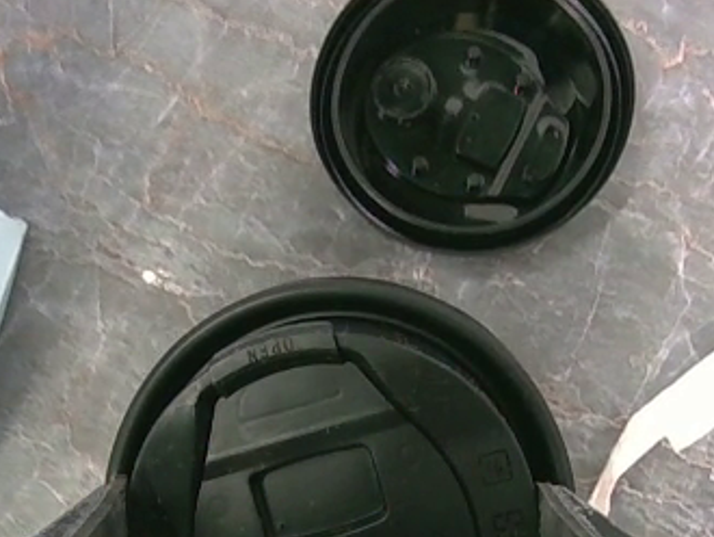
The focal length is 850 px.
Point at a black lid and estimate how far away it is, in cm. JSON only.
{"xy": [472, 81], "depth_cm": 25.5}
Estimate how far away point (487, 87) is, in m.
0.253
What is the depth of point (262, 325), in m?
0.156
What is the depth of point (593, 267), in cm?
25.7
